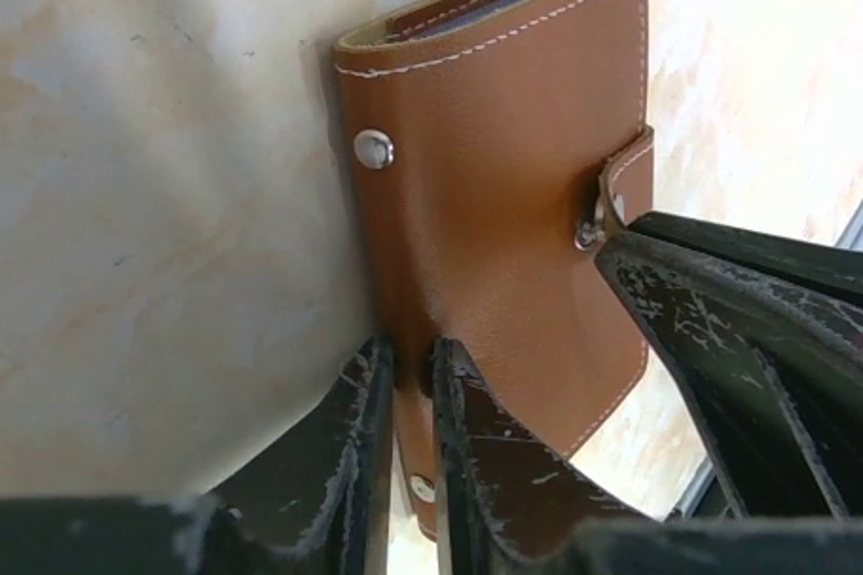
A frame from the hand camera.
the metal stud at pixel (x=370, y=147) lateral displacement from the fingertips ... 6mm left
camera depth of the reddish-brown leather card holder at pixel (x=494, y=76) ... 139mm
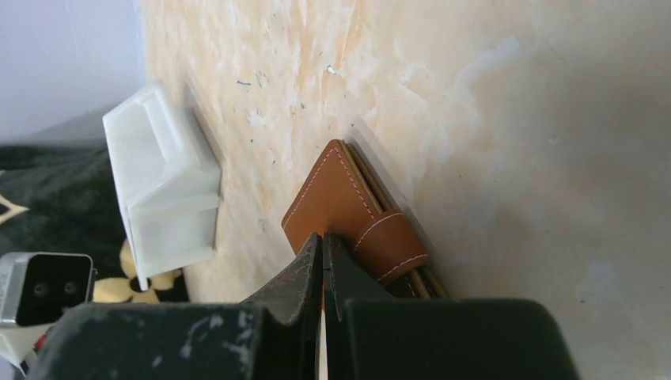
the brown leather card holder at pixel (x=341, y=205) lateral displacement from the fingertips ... 6mm right
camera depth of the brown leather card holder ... 140mm
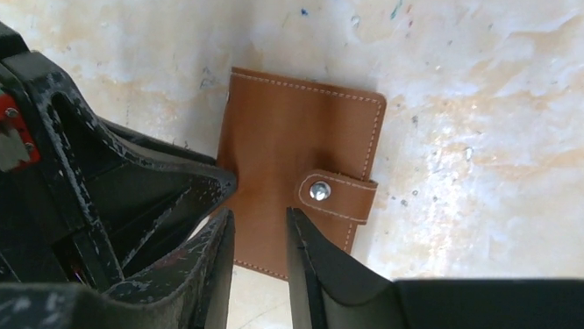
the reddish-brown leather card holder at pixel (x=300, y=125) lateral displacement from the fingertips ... 18mm right
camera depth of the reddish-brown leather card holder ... 189mm
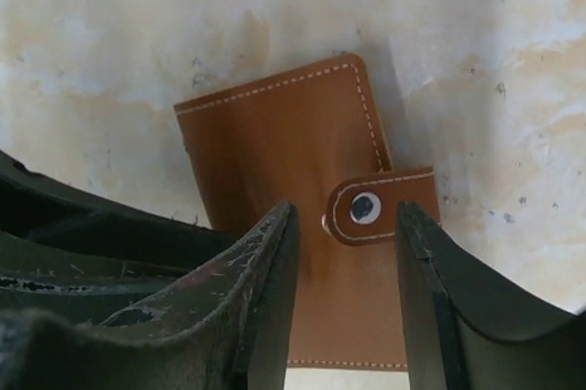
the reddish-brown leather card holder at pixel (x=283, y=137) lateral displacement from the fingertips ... 23mm left
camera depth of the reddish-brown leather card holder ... 184mm
